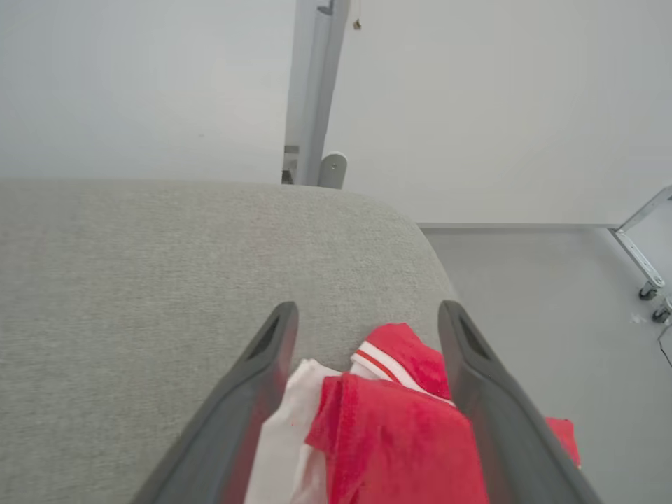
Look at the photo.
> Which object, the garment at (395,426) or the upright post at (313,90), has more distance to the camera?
upright post
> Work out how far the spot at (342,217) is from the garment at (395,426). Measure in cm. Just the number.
24.0
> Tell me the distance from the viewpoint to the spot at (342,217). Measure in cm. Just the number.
38.0
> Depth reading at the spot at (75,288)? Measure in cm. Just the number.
25.3
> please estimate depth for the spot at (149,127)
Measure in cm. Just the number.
41.6
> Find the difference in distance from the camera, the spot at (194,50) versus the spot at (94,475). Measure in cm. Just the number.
18.2
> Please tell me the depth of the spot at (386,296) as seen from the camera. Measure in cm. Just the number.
31.4
